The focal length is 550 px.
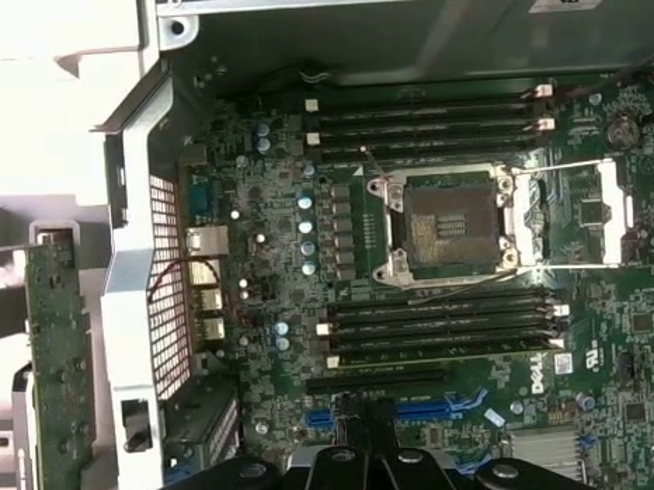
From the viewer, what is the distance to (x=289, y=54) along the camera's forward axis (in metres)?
0.275

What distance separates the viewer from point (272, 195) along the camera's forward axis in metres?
0.349

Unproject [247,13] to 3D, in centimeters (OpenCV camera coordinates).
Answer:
(-2.9, -8.6, 20.6)

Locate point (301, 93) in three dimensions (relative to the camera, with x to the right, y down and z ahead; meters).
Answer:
(-0.016, -0.094, 0.343)

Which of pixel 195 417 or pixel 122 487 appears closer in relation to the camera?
pixel 122 487

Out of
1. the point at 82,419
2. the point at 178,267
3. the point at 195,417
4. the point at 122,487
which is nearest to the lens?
the point at 122,487

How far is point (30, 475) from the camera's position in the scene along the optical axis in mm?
292

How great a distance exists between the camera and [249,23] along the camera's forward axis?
215 mm

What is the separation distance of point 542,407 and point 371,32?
25.5 cm

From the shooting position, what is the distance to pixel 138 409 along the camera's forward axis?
0.666ft

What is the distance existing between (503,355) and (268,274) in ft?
0.519

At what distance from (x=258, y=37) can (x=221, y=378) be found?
0.676 ft

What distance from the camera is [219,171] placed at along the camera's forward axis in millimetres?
350

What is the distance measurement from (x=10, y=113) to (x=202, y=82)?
18.0 cm

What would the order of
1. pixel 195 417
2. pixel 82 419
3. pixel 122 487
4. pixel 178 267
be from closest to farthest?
pixel 122 487
pixel 195 417
pixel 178 267
pixel 82 419

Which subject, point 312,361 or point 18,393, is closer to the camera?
point 18,393

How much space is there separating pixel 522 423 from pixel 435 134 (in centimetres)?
19.4

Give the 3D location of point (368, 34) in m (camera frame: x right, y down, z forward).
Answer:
(0.019, -0.096, 0.254)

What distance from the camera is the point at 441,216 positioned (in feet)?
1.144

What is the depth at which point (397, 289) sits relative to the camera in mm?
351

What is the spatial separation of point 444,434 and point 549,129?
0.203 meters

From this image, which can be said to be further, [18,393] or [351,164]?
[351,164]

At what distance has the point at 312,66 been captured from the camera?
313 millimetres
